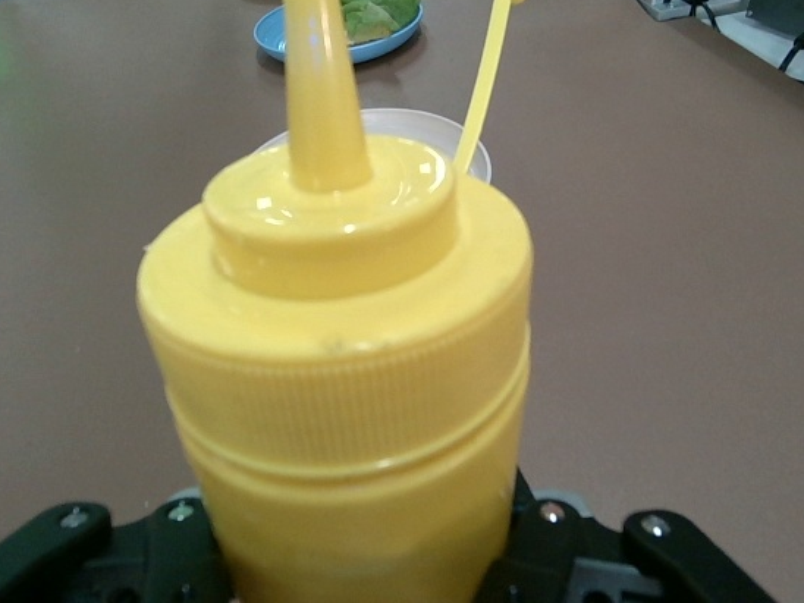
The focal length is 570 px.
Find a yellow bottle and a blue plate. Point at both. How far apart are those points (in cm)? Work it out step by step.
Yellow bottle: pixel (333, 308), depth ≈ 6.8 cm
Blue plate: pixel (272, 27), depth ≈ 67.4 cm
Difference in the image plane ≈ 33.0 cm
Depth difference = 67.4 − 6.8 = 60.6 cm
Straight-line distance = √(difference in the image plane² + depth difference²) = √(33.0² + 60.6²) = 69.0 cm
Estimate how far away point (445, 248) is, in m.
0.075
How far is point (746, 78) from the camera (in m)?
0.526
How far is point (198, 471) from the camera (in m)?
0.083
